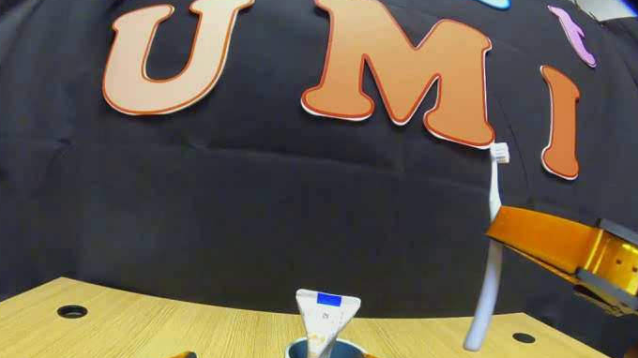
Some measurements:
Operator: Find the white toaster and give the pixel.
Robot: Not visible.
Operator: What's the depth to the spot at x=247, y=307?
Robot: 51.2 cm.
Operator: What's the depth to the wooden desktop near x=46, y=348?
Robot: 23.0 cm.
